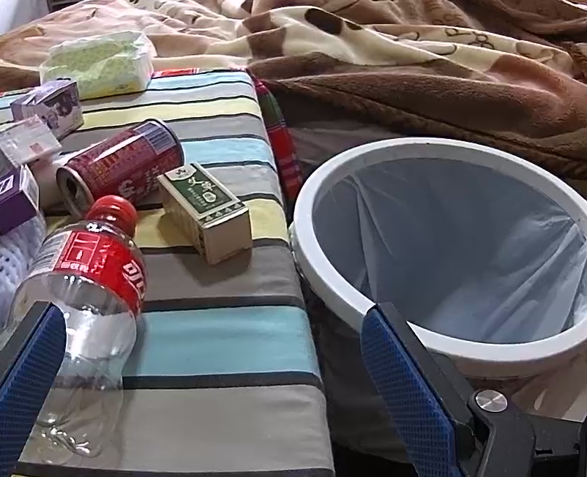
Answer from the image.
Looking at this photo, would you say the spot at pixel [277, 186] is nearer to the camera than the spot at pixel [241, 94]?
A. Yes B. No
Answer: A.
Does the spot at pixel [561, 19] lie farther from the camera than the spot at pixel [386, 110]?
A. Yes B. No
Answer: A.
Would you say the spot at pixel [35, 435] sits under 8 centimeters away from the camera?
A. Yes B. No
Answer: B.
